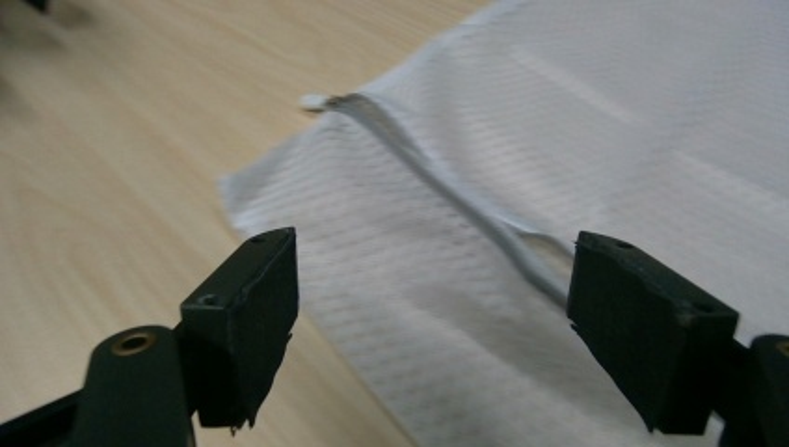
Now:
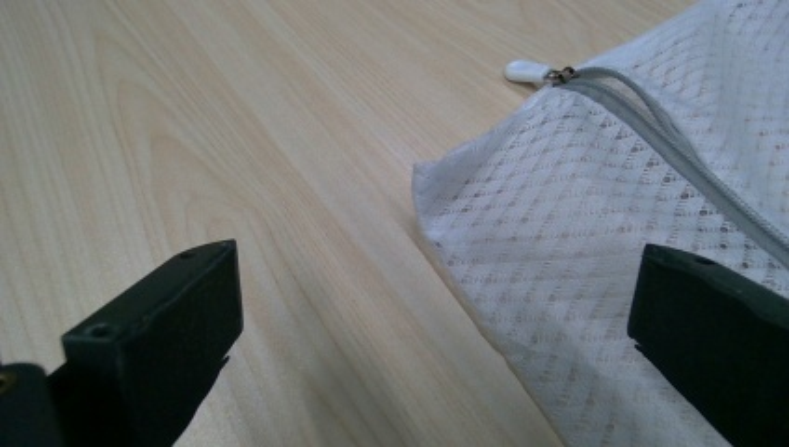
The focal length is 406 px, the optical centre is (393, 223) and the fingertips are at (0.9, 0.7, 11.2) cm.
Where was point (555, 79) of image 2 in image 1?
[331, 105]
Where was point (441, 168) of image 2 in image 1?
[238, 177]
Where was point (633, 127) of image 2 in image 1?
[378, 137]
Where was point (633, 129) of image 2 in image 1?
[378, 138]
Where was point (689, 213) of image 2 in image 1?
[414, 192]
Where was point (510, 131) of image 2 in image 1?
[294, 147]
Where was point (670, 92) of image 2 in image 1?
[408, 108]
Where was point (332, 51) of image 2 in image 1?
[170, 105]
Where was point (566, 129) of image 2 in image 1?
[333, 142]
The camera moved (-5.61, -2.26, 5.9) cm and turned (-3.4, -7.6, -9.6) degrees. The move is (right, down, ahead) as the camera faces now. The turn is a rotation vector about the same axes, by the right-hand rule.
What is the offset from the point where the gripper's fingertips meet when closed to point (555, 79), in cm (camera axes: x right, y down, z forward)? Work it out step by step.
In image 1: (331, 105)
Lens distortion: small
With the camera's turn undone = (331, 105) rotated by (3.4, 7.6, 9.6) degrees = (407, 75)
Shift in x = 407 - 555 = -148 px
Pixels from centre = 407 - 393 = 14 px
Depth = (focal length · move right - pixels from centre · move ahead) / shift = (406 · (-5.61) - 14 · 5.9) / (-148) = (-2277.66 - 82.6) / (-148) = -2360.26 / (-148) = 15.9 cm
Right of the camera = (x - centre x) · depth / focal length = (555 - 393) · 15.9 / 406 = 6.3 cm
Down from the camera = (y - centre y) · depth / focal length = (79 - 223) · 15.9 / 406 = -5.6 cm
Offset = (right, down, depth) - fingertips = (6.3, -5.6, 15.9) - (0.9, 0.7, 11.2) = (5.4, -6.3, 4.7) cm
Between the fingers? no
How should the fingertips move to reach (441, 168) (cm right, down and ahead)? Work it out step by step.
In image 1: (238, 177)
Lens distortion: small
With the camera's turn undone = (238, 177) rotated by (3.4, 7.6, 9.6) degrees = (307, 135)
Shift in x = 307 - 441 = -134 px
Pixels from centre = 307 - 393 = -86 px
Depth = (focal length · move right - pixels from centre · move ahead) / shift = (406 · (-5.61) - (-86) · 5.9) / (-134) = (-2277.66 - (-507.4)) / (-134) = -1770.26 / (-134) = 13.2 cm
Right of the camera = (x - centre x) · depth / focal length = (441 - 393) · 13.2 / 406 = 1.6 cm
Down from the camera = (y - centre y) · depth / focal length = (168 - 223) · 13.2 / 406 = -1.8 cm
Offset = (right, down, depth) - fingertips = (1.6, -1.8, 13.2) - (0.9, 0.7, 11.2) = (0.7, -2.5, 2.0) cm
Between the fingers? no
